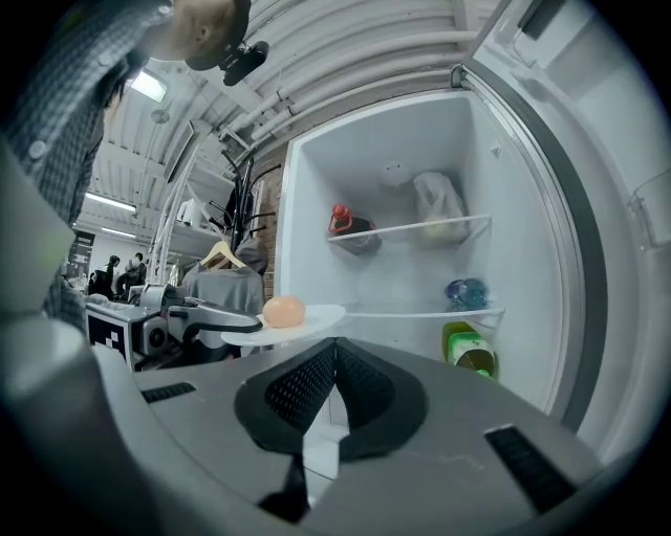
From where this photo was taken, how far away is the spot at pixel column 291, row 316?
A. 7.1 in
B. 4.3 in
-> A. 7.1 in
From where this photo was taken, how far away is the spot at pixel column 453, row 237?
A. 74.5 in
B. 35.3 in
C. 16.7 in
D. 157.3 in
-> C. 16.7 in
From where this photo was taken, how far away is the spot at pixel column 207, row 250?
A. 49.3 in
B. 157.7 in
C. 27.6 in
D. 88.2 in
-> A. 49.3 in
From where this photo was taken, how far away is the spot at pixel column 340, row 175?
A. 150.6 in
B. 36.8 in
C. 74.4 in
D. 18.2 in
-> D. 18.2 in
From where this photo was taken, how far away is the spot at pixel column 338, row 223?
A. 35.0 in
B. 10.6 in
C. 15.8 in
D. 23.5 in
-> C. 15.8 in
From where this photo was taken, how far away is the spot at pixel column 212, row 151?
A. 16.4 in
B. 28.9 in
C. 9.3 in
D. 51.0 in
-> D. 51.0 in
